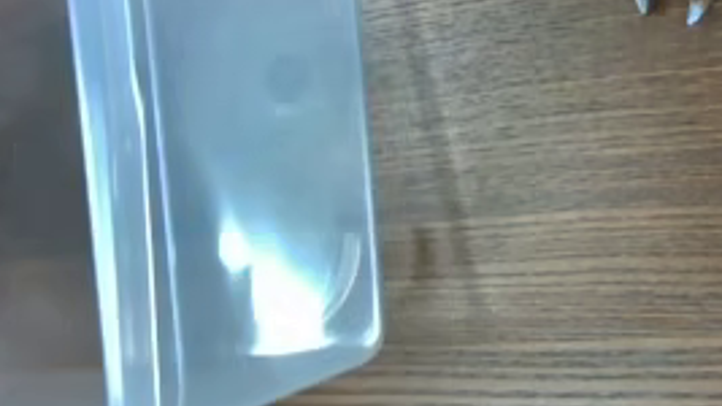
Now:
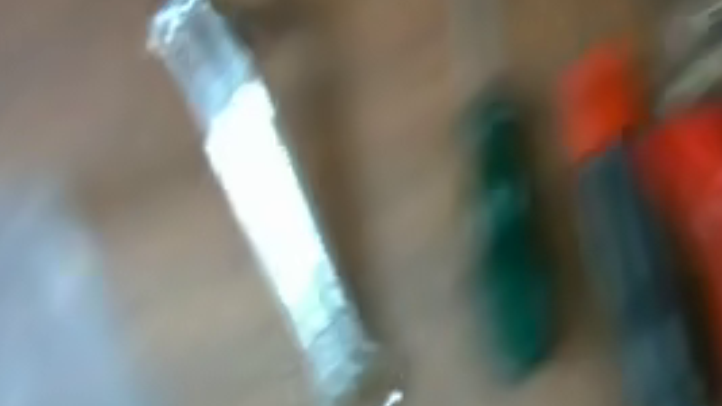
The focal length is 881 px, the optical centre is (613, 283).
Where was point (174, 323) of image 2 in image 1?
out of view
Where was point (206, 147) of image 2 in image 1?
out of view
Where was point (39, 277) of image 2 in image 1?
out of view
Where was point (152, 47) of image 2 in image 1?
out of view
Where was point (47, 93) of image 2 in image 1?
out of view
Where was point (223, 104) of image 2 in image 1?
out of view
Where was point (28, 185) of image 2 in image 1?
out of view
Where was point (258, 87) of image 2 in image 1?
out of view
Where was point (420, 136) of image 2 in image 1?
out of view
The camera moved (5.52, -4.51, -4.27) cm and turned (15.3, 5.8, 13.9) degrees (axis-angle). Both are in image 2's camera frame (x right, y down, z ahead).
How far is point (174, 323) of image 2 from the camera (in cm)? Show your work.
Match in image 1: out of view, so can't triangulate
Depth by eye ~ 27.0 cm
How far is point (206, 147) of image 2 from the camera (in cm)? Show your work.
Match in image 1: out of view, so can't triangulate
Depth by eye ~ 26.4 cm
